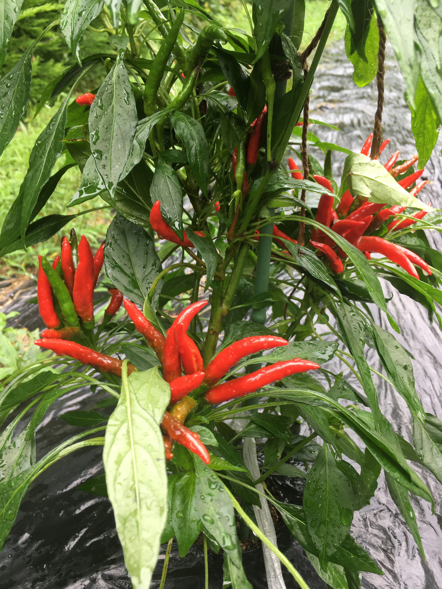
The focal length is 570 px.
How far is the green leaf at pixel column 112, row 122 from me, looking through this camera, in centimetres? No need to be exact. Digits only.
29
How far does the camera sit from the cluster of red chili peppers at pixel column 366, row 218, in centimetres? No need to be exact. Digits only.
38
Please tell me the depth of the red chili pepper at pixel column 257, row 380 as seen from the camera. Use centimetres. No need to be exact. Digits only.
31
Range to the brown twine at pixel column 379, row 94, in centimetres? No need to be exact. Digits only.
32
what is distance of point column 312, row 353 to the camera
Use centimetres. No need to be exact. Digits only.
34
